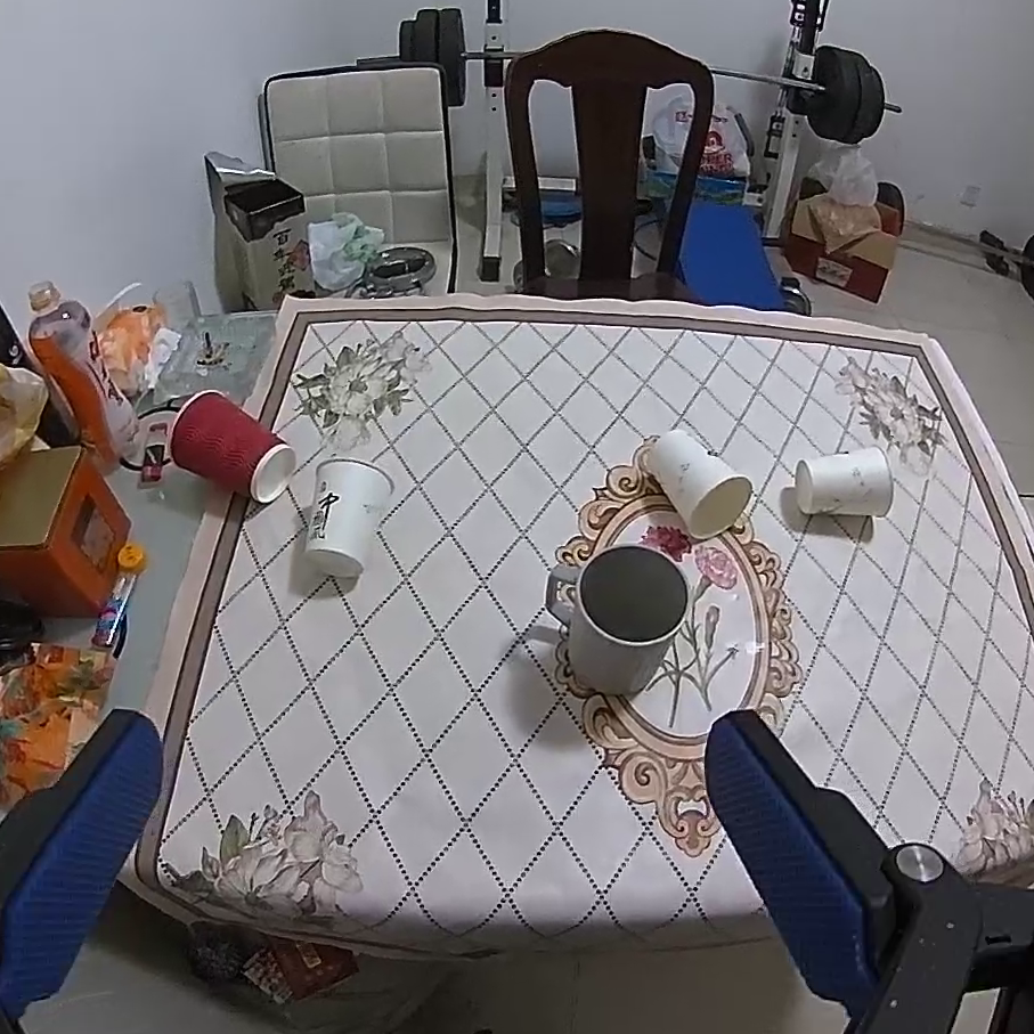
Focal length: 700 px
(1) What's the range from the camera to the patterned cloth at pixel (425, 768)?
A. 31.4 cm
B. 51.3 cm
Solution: B
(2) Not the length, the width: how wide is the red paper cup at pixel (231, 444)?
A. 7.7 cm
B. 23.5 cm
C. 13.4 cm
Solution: A
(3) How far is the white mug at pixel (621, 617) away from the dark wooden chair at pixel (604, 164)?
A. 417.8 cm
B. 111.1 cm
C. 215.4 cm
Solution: B
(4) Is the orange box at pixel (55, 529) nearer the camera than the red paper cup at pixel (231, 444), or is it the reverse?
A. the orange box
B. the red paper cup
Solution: A
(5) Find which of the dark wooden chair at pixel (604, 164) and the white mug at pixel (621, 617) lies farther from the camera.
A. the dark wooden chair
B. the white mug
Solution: A
